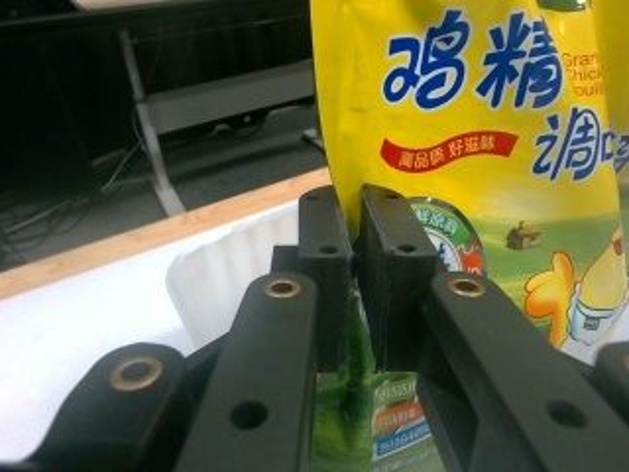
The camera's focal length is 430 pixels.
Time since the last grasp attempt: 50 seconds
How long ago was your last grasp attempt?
50 seconds ago
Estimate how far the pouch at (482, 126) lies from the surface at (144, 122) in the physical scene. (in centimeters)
157.8cm
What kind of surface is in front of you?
It's a white tabletop with a wood-coloured edge.
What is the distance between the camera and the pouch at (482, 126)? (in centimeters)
10.3cm
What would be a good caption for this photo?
A black two-fingered gripper at the edge of a bright, colourful packet with Chinese lettering.
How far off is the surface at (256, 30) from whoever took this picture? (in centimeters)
185.1cm
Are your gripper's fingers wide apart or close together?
Close together
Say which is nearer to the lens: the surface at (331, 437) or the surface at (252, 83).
the surface at (331, 437)
